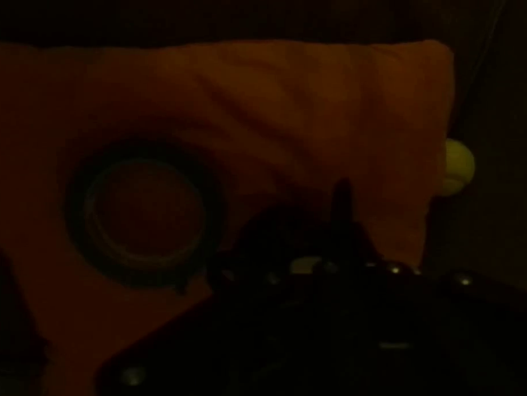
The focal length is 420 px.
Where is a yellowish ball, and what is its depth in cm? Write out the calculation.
Position in the image: (460, 168)
Opposite edges: (453, 194), (462, 143)
Size in pixels = √((462 - 453)² + (194 - 143)²) = 52 px
Actual size ≈ 5.1 cm
Distance = focal length × actual size / size in pixels = 420 × 5.1 / 52 = 41.2 cm
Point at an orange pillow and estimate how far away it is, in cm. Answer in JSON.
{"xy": [258, 85], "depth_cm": 29.9}
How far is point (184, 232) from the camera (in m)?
0.303
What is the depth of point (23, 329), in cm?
49.1
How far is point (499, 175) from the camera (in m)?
0.408
